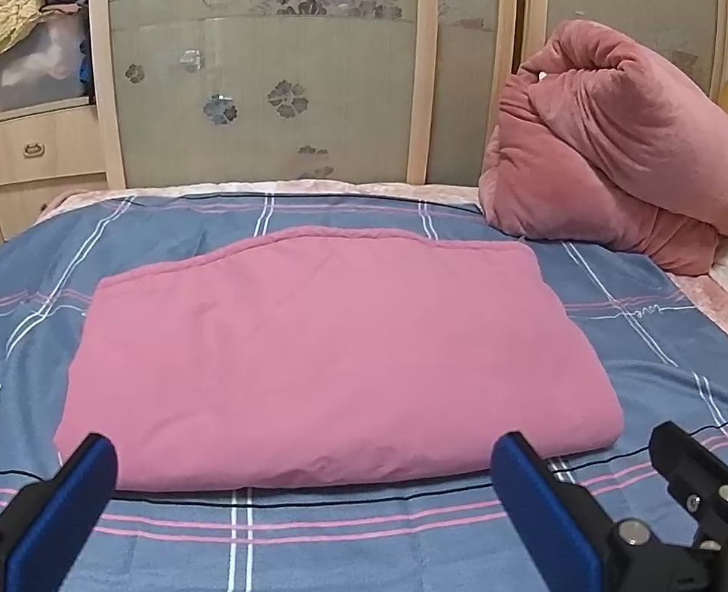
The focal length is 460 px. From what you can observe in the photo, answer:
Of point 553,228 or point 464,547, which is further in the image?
point 553,228

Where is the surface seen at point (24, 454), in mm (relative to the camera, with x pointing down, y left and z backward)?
(160, 335, -346)

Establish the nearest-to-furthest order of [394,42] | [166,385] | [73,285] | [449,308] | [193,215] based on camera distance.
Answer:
[166,385], [449,308], [73,285], [193,215], [394,42]

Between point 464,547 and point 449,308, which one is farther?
point 449,308

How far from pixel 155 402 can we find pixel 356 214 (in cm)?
61.5

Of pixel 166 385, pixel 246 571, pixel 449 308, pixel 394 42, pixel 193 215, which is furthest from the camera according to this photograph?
pixel 394 42

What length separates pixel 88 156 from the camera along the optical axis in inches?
41.65

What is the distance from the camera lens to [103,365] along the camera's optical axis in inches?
14.99

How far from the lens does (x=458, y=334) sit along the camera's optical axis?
0.469 metres

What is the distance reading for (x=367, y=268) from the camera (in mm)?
525

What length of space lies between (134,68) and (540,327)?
3.448ft

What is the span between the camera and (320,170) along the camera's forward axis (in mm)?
1165

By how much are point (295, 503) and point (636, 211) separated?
2.843 ft

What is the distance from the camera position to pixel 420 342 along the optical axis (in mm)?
452

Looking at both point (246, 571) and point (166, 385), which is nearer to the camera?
point (246, 571)

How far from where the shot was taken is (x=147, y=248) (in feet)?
2.388

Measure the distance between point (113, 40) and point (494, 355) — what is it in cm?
108.5

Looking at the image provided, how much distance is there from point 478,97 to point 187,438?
3.712ft

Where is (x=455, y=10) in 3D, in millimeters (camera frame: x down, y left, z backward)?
(-729, -258, -1002)

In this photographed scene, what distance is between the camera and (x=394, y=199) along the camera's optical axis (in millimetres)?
976

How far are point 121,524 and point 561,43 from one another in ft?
3.846

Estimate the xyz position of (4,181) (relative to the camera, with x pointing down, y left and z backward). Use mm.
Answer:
(-367, 1076, -1045)

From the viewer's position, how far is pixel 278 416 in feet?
1.224
